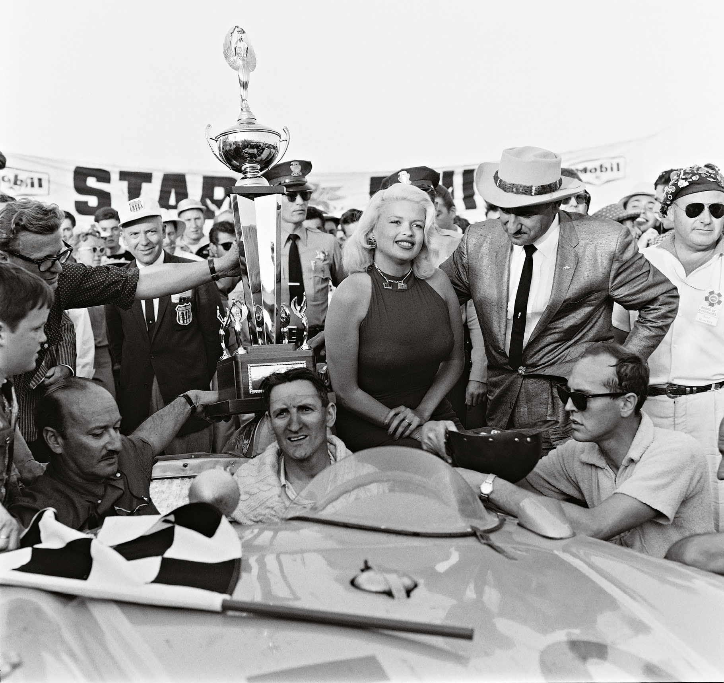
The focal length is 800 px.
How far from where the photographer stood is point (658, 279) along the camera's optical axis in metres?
3.21

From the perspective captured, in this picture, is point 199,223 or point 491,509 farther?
point 199,223

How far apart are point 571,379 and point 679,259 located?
4.39ft

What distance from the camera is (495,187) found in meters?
3.22

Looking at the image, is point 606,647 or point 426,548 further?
point 426,548

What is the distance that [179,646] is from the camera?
1.34 metres

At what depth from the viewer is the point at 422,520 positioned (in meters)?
1.85

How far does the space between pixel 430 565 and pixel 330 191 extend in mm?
7633

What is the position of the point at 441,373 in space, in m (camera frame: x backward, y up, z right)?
(-3.26, -0.13, 0.32)

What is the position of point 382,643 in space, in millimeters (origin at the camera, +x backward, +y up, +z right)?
(-1328, -503, 34)

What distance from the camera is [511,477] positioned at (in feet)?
7.76

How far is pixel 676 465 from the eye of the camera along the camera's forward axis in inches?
94.7

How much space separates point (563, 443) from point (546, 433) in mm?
221

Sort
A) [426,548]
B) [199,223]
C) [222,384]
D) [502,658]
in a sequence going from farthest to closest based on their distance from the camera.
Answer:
[199,223]
[222,384]
[426,548]
[502,658]

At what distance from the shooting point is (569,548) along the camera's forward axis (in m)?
1.82

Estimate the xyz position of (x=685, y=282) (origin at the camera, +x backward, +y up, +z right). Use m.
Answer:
(-3.51, 0.26, 1.42)

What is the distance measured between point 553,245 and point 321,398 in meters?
1.19

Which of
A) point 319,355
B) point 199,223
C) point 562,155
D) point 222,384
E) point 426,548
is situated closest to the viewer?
point 426,548

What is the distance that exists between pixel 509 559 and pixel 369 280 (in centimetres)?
163

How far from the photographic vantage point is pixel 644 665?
1.28m

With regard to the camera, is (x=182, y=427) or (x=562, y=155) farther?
(x=562, y=155)

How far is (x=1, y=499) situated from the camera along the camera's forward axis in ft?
7.21

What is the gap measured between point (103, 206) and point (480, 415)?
18.0 feet
